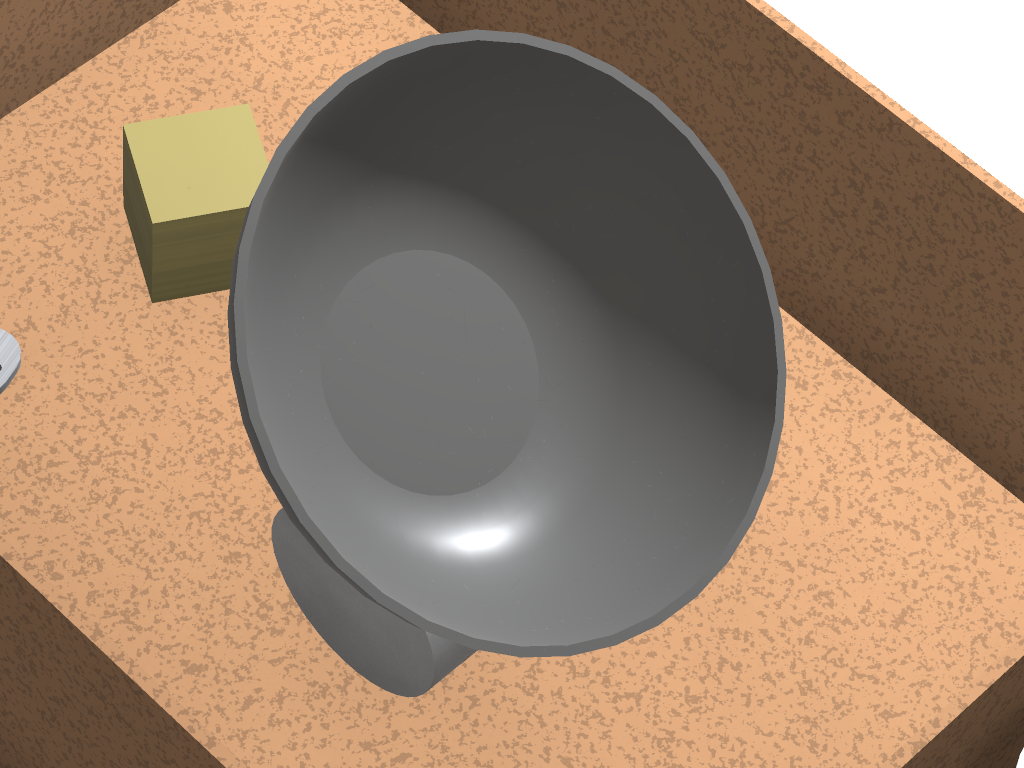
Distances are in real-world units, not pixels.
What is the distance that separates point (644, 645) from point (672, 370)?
0.307ft

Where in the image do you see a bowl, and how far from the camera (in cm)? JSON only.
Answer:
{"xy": [507, 344], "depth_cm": 101.7}

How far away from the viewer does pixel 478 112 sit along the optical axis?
0.997 m

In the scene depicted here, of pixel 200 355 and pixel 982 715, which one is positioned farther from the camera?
pixel 200 355

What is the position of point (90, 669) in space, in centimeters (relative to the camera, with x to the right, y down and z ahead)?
(-11.1, 7.5, 92.3)

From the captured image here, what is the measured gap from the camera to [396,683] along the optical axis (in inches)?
40.62

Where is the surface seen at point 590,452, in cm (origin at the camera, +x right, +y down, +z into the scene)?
(2.3, 2.0, 101.8)

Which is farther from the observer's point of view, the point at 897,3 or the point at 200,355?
the point at 897,3

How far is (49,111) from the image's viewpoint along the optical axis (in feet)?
3.822

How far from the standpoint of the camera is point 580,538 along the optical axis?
3.288ft

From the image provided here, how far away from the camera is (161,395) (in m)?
1.101

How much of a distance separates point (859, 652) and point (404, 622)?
151mm

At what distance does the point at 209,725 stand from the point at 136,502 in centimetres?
8.2

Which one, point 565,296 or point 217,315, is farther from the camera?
point 217,315

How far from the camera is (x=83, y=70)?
3.860 feet

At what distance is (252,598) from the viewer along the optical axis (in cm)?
106.0

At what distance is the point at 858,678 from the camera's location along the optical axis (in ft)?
3.485
